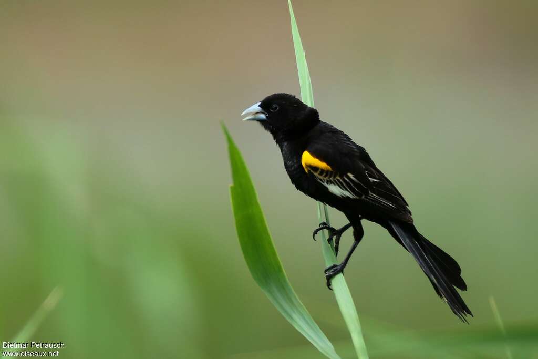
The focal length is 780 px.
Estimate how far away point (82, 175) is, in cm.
36.4
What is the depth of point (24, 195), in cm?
36.0
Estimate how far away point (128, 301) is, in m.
0.351
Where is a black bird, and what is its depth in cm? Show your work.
Position in the image: (351, 188)
Endpoints: (261, 101), (471, 313)
Span in the image = √((471 − 261)² + (313 − 101)²) = 298 px
Actual span ≈ 15.3 cm
Distance = focal length × actual span ÷ span in the image = 780 × 15.3 ÷ 298 = 40.0 cm
